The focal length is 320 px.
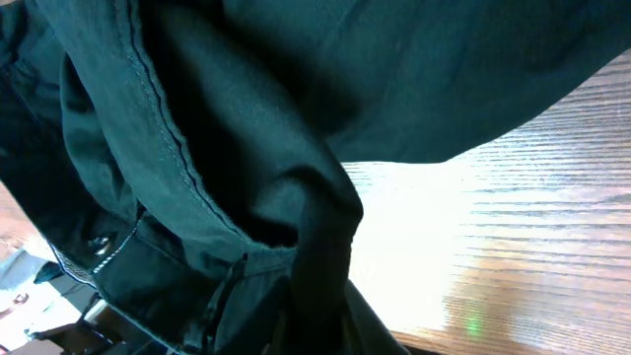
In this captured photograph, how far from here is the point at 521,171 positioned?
0.569ft

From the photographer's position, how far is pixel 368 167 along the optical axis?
0.215 meters

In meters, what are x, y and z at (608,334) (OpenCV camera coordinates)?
(0.198, 0.106, 0.213)

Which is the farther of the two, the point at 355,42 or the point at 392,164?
the point at 392,164

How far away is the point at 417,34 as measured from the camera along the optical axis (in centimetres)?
12.5

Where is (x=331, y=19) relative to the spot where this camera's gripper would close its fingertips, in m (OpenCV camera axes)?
(0.008, -0.100, 0.037)

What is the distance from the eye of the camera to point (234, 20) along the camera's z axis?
14.2 centimetres

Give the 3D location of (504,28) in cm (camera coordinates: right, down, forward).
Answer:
(6.9, -5.3, 11.4)

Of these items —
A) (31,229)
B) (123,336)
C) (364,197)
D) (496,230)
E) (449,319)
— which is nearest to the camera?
(496,230)

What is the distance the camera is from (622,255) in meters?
0.177

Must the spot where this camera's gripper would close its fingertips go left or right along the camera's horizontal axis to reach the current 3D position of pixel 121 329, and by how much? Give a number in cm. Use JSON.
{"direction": "left", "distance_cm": 28.7}

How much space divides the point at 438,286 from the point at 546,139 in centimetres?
14.3

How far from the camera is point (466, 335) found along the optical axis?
0.903 feet

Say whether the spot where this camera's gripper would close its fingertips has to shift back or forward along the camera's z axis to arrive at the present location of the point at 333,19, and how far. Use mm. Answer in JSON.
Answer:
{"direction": "forward", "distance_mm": 37}

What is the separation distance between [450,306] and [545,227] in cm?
11.0

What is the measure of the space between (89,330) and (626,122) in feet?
1.966

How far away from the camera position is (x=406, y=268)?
25.7 cm

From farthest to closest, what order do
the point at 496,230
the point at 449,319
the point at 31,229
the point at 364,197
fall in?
the point at 31,229, the point at 449,319, the point at 364,197, the point at 496,230

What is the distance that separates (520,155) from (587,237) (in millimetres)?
65

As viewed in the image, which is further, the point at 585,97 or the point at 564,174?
the point at 564,174

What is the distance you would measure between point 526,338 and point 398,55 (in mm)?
249

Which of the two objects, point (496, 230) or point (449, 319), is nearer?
point (496, 230)

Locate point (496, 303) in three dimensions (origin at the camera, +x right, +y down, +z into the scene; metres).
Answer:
(0.138, 0.096, 0.238)

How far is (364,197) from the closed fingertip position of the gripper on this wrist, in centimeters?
14.3

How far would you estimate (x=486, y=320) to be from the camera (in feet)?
0.832

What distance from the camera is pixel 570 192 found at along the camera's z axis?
16.9 centimetres
